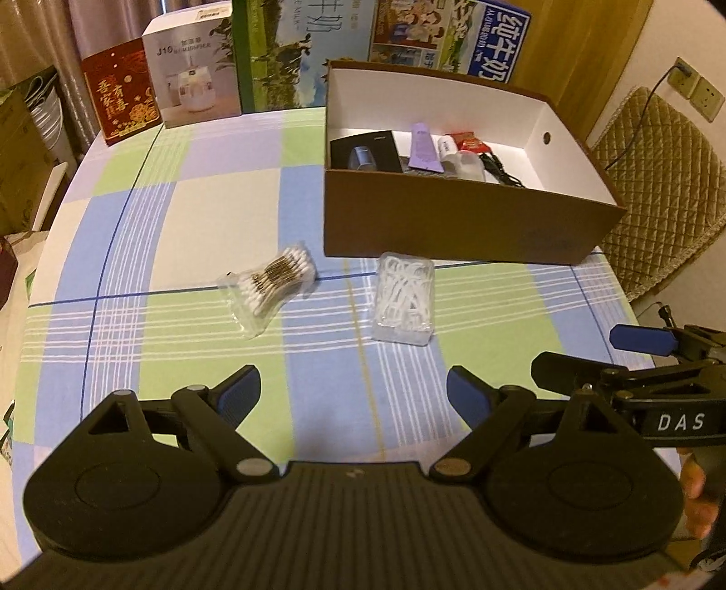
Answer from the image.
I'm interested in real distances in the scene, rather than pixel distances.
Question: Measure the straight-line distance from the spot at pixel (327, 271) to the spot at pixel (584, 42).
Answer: Approximately 831 millimeters.

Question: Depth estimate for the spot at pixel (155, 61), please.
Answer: It's roughly 346 millimeters from the lens.

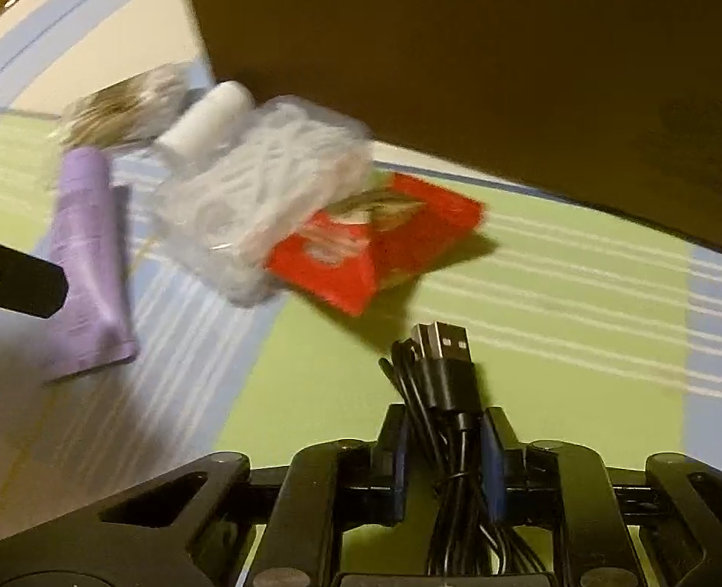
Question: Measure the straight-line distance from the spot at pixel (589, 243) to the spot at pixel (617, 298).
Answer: Approximately 28 millimeters.

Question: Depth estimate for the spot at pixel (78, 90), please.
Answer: It's roughly 331 millimeters from the lens.

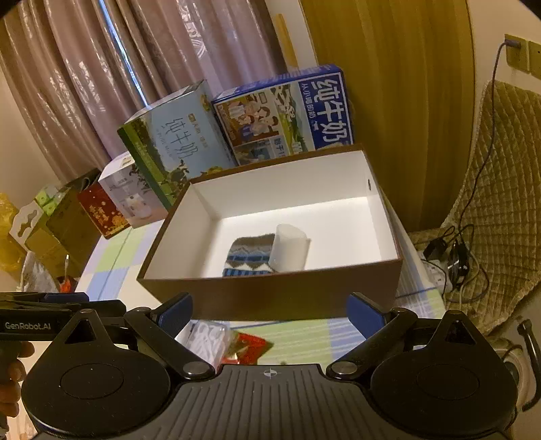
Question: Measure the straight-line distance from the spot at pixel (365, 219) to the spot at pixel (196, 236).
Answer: Approximately 324 millimeters.

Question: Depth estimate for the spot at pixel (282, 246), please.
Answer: It's roughly 413 millimeters from the lens.

